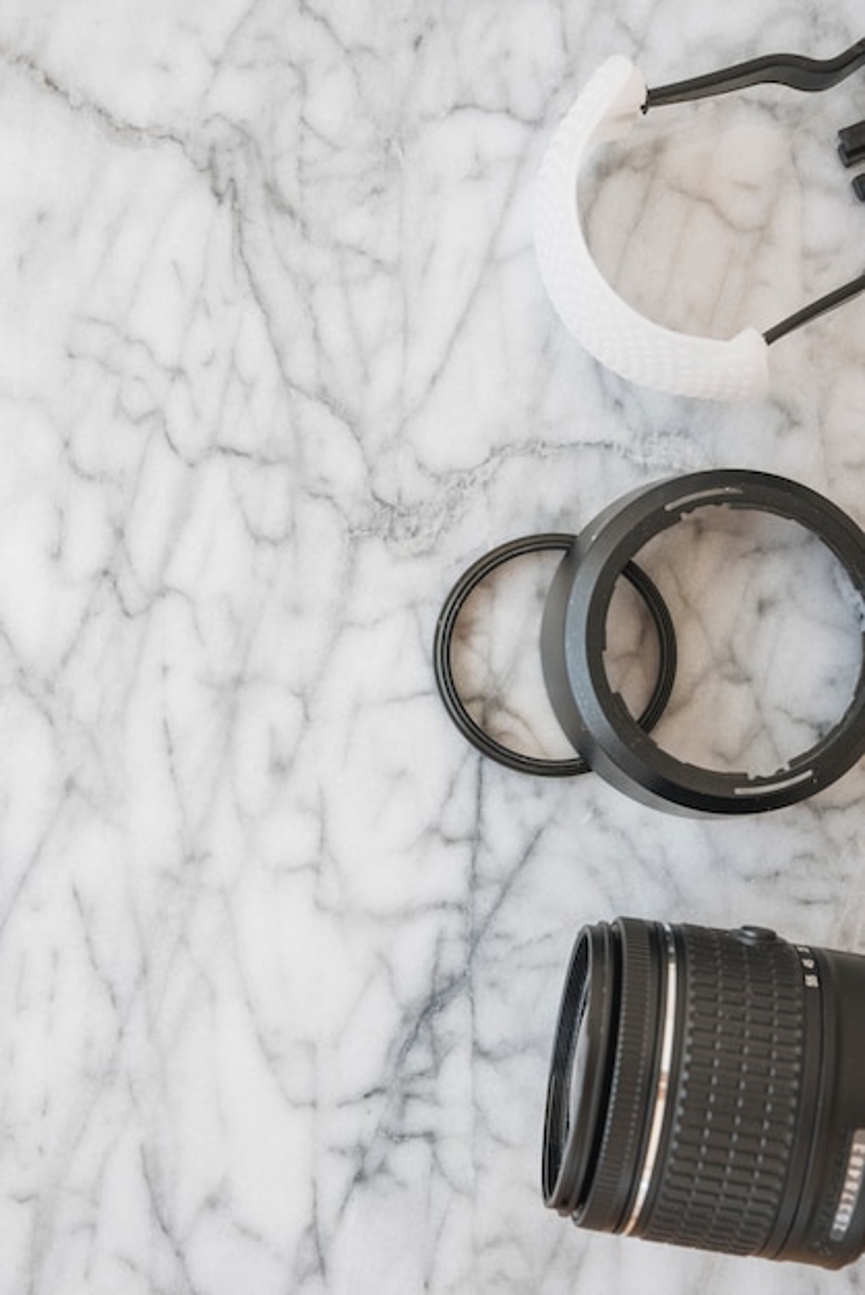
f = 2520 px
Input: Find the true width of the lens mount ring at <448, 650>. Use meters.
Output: around 0.057 m
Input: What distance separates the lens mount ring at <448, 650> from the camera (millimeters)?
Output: around 596 mm
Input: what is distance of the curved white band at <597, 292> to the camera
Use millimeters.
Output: around 577 mm
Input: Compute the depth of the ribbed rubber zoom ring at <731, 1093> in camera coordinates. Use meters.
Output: around 0.536 m
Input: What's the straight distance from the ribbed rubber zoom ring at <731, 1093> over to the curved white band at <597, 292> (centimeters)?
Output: around 18.2 cm
